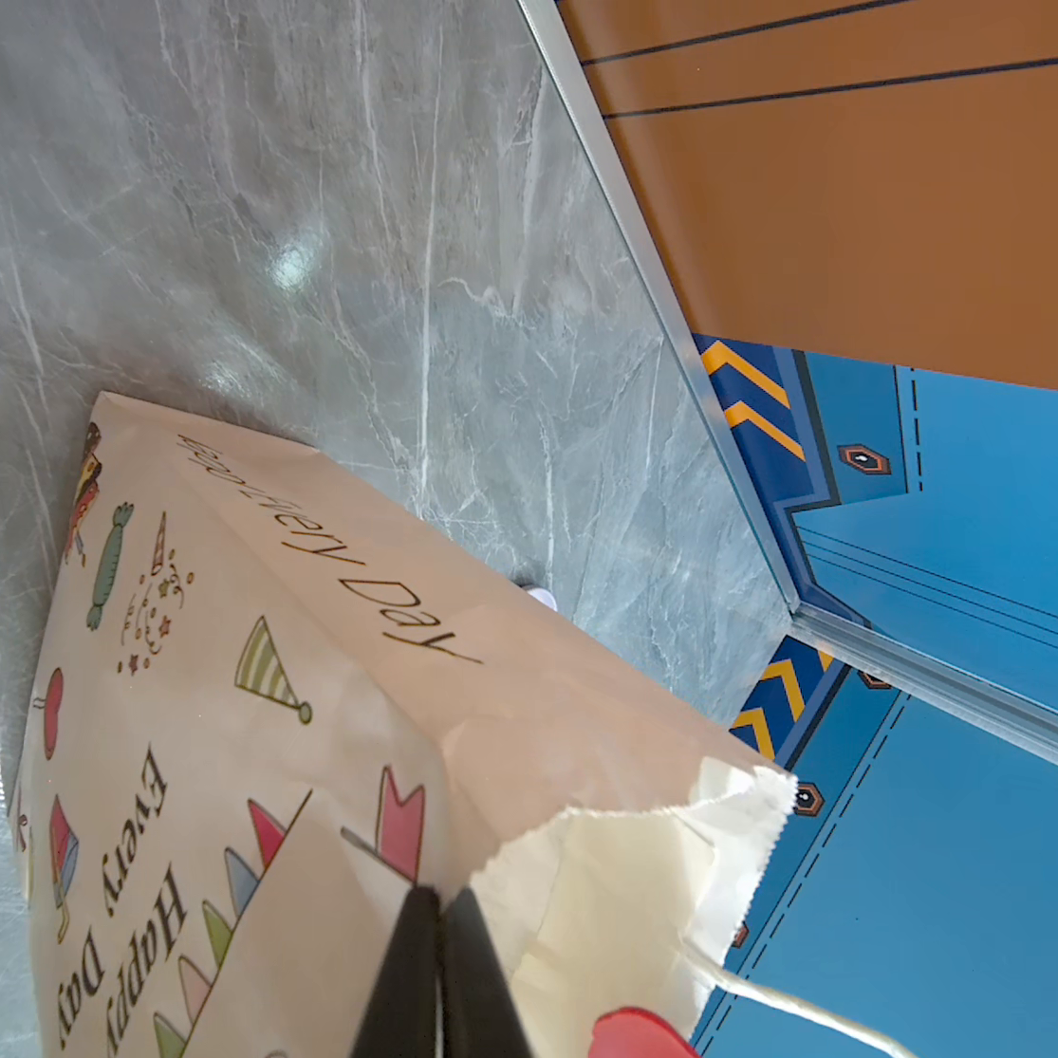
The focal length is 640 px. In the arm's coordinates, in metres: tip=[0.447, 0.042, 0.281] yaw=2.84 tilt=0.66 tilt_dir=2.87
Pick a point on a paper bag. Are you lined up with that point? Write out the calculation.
Paper bag: pixel (322, 721)
Spot straight below the gripper: (162, 568)
Error right in the image ≈ -0.001 m
Error up in the image ≈ 0.012 m (measured parallel to the ground, though from here the point appears below the landing spot)
Image right, in the arm's axes = (cos(yaw), sin(yaw)) = (cos(2.84), sin(2.84)) = (-0.955, 0.297)
Image up, in the arm's axes = (-sin(yaw), cos(yaw)) = (-0.297, -0.955)
Move = error right · image right + error up · image up = -0.001 · (-0.955, 0.297) + 0.012 · (-0.297, -0.955) = (-0.003, -0.012) m
Goal = tip + move = (0.447, 0.042) + (-0.003, -0.012) = (0.444, 0.030) m
Distance to move = √((-0.003)² + (-0.012)²) = 0.012 m
Lined up (within 0.02 m)? 0.012 < 0.02, so yes
